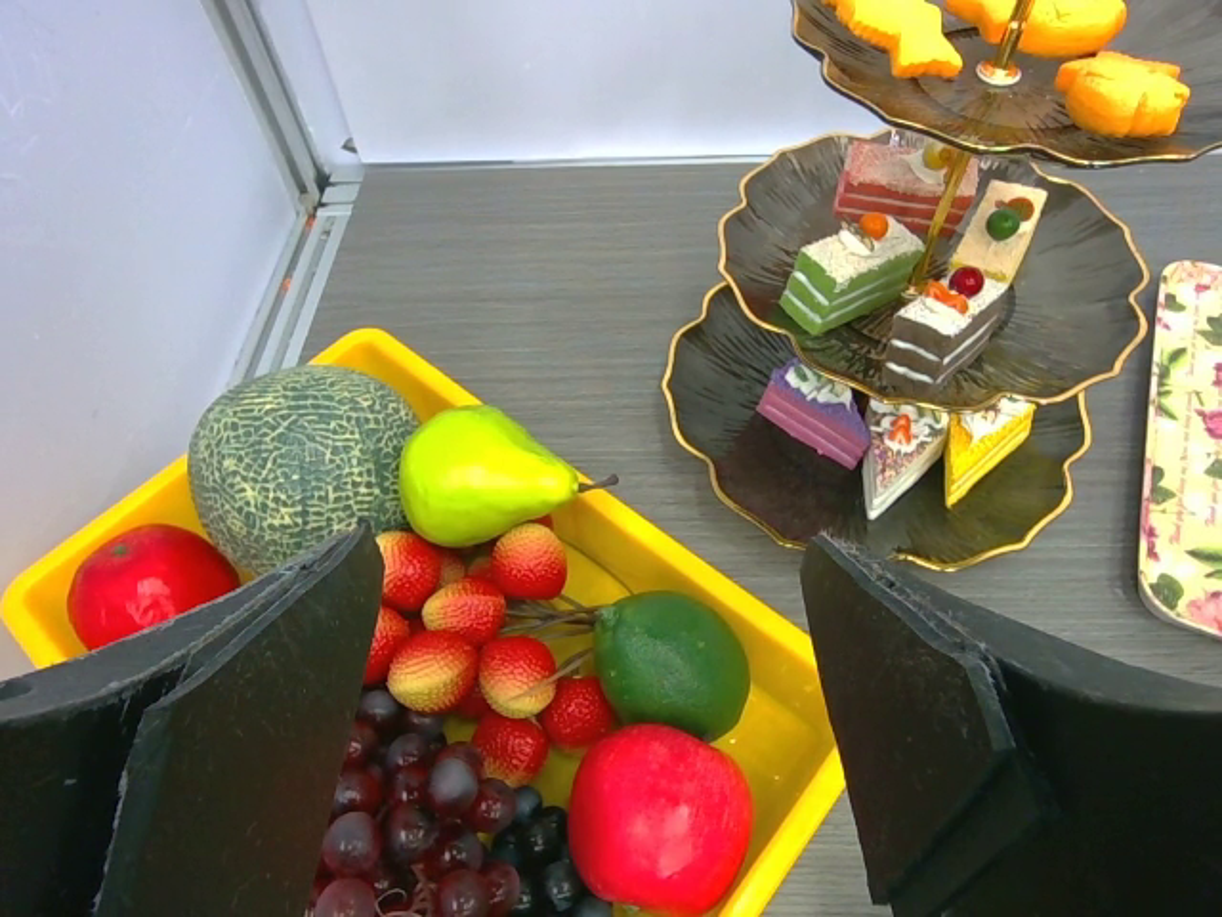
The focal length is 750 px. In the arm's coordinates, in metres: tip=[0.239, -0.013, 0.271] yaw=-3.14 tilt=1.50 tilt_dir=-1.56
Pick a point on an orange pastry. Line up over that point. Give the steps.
Orange pastry: at (1117, 94)
Where the gripper would land: (625, 775)
Error right in the picture ≈ 0.169 m
Error up in the picture ≈ 0.166 m
Picture right, in the arm's axes = (cos(yaw), sin(yaw)) = (cos(-3.14), sin(-3.14)) = (-1.000, -0.002)
Picture up, in the arm's axes = (-sin(yaw), cos(yaw)) = (0.002, -1.000)
Move = error right · picture right + error up · picture up = 0.169 · (-1.000, -0.002) + 0.166 · (0.002, -1.000) = (-0.169, -0.166) m
New position = tip + move = (0.239, -0.013) + (-0.169, -0.166) = (0.070, -0.179) m
Distance to move = √((-0.169)² + (-0.166)²) = 0.237 m
Lined up to begin with (within 0.02 m)? 0.237 ≥ 0.02, so no
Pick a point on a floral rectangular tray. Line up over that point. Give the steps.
Floral rectangular tray: at (1180, 491)
Where the gripper would land: (625, 775)
Error right in the picture ≈ 0.329 m
Error up in the picture ≈ 0.167 m
Picture right, in the arm's axes = (cos(yaw), sin(yaw)) = (cos(-3.14), sin(-3.14)) = (-1.000, -0.002)
Picture up, in the arm's axes = (-sin(yaw), cos(yaw)) = (0.002, -1.000)
Move = error right · picture right + error up · picture up = 0.329 · (-1.000, -0.002) + 0.167 · (0.002, -1.000) = (-0.329, -0.168) m
New position = tip + move = (0.239, -0.013) + (-0.329, -0.168) = (-0.090, -0.181) m
Distance to move = √((-0.329)² + (-0.168)²) = 0.369 m
Lined up to begin with (within 0.02 m)? 0.369 ≥ 0.02, so no
